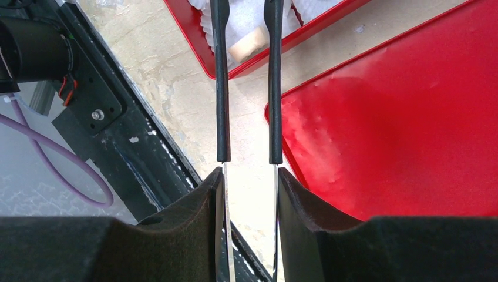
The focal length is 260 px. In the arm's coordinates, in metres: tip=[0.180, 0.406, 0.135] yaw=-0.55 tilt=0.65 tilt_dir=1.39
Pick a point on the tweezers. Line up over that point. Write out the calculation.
Tweezers: at (222, 94)
Going straight down, the gripper lands at: (284, 126)
Offset right in the image: about -0.011 m
Offset up in the image: about 0.045 m
Image right, in the arm's axes = (cos(yaw), sin(yaw)) = (cos(-0.55), sin(-0.55)) = (0.853, -0.523)
Image up, in the arm's axes = (-sin(yaw), cos(yaw)) = (0.523, 0.853)
Move = offset right * image right + offset up * image up = -0.011 * (0.853, -0.523) + 0.045 * (0.523, 0.853) = (0.014, 0.044) m
New position = tip + move = (0.180, 0.406) + (0.014, 0.044) = (0.194, 0.450) m
Distance to move = sqrt(0.014^2 + 0.044^2) = 0.046 m
Lined up before moving (within 0.02 m)? 0.046 >= 0.02, so no
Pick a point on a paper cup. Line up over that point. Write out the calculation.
Paper cup: at (244, 20)
Going straight down, the gripper lands at: (284, 126)
Offset right in the image: about -0.039 m
Offset up in the image: about 0.099 m
Image right, in the arm's axes = (cos(yaw), sin(yaw)) = (cos(-0.55), sin(-0.55)) = (0.853, -0.523)
Image up, in the arm's axes = (-sin(yaw), cos(yaw)) = (0.523, 0.853)
Move = offset right * image right + offset up * image up = -0.039 * (0.853, -0.523) + 0.099 * (0.523, 0.853) = (0.019, 0.105) m
New position = tip + move = (0.180, 0.406) + (0.019, 0.105) = (0.199, 0.511) m
Distance to move = sqrt(0.019^2 + 0.105^2) = 0.107 m
Lined up before moving (within 0.02 m)? 0.107 >= 0.02, so no
